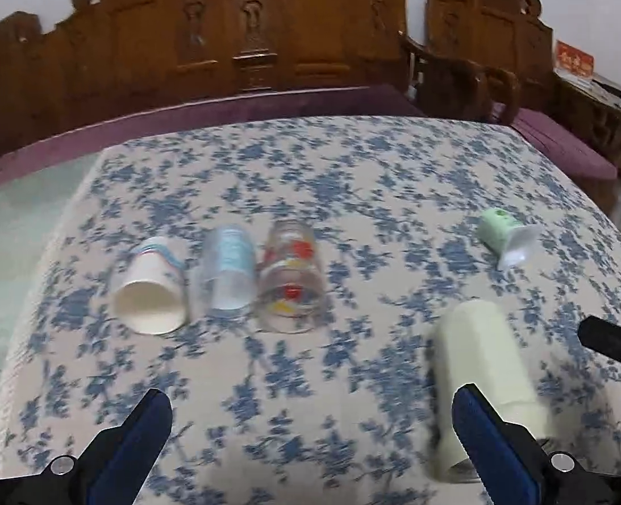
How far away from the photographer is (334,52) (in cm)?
119.8

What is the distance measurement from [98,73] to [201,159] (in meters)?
0.992

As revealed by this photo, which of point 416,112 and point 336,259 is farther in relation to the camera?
point 416,112

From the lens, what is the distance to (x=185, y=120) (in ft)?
3.390

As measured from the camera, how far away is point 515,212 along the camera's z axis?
48.6cm

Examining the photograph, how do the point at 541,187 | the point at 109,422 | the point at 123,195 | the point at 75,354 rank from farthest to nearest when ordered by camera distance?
the point at 541,187 → the point at 123,195 → the point at 75,354 → the point at 109,422

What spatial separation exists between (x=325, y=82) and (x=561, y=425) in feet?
4.319

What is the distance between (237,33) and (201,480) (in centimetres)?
136.0

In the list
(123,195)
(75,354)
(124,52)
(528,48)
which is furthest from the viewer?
(528,48)

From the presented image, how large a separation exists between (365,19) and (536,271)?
1.209 m

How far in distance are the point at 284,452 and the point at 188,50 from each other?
1350 mm

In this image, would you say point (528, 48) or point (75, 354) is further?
point (528, 48)

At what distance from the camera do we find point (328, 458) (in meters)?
0.235

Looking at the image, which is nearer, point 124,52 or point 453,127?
point 453,127

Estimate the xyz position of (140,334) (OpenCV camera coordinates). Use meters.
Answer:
(-0.172, 0.078, 0.316)

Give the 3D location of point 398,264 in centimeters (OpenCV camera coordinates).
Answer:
(10.1, 1.2, 39.3)

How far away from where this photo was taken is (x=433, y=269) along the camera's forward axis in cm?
38.8

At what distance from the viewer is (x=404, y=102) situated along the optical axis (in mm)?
1142

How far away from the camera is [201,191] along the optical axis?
503 millimetres

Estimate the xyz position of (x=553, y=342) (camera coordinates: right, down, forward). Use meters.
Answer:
(0.270, 0.091, 0.310)

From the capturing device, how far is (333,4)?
110.2cm

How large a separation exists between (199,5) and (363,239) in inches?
47.51

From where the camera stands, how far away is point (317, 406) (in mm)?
269
